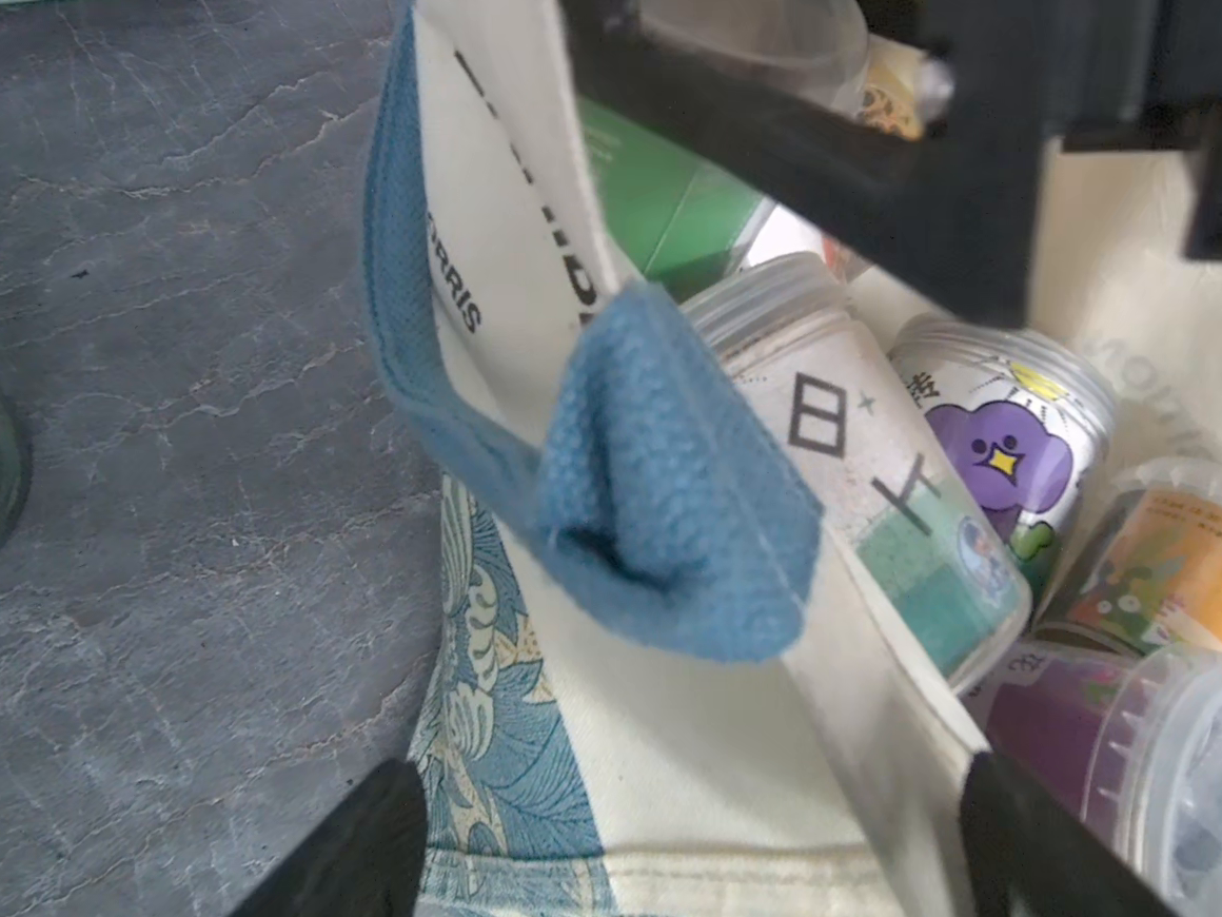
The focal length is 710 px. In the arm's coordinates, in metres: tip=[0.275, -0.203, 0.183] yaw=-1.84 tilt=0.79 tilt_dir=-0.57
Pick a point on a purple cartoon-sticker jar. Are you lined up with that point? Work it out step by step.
Purple cartoon-sticker jar: pixel (1006, 448)
Going straight down, the gripper lands at: (549, 672)
Offset right in the picture ~ 0.127 m
Offset up in the picture ~ 0.065 m
Picture right, in the arm's axes = (cos(yaw), sin(yaw)) = (cos(-1.84), sin(-1.84)) = (-0.266, -0.964)
Picture up, in the arm's axes = (-sin(yaw), cos(yaw)) = (0.964, -0.266)
Move = offset right * picture right + offset up * picture up = 0.127 * (-0.266, -0.964) + 0.065 * (0.964, -0.266) = (0.029, -0.140) m
New position = tip + move = (0.275, -0.203) + (0.029, -0.140) = (0.304, -0.343) m
Length of the move = sqrt(0.029**2 + (-0.140)**2) = 0.143 m
Lined up (within 0.02 m)? 0.143 >= 0.02, so no
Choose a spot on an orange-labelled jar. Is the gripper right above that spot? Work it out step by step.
Orange-labelled jar: pixel (1205, 579)
Going straight down, the gripper lands at: (549, 672)
Offset right in the picture ~ 0.163 m
Offset up in the picture ~ 0.027 m
Picture right, in the arm's axes = (cos(yaw), sin(yaw)) = (cos(-1.84), sin(-1.84)) = (-0.266, -0.964)
Picture up, in the arm's axes = (-sin(yaw), cos(yaw)) = (0.964, -0.266)
Move = offset right * picture right + offset up * picture up = 0.163 * (-0.266, -0.964) + 0.027 * (0.964, -0.266) = (-0.017, -0.164) m
New position = tip + move = (0.275, -0.203) + (-0.017, -0.164) = (0.258, -0.367) m
Length of the move = sqrt((-0.017)**2 + (-0.164)**2) = 0.165 m
Lined up (within 0.02 m)? 0.165 >= 0.02, so no
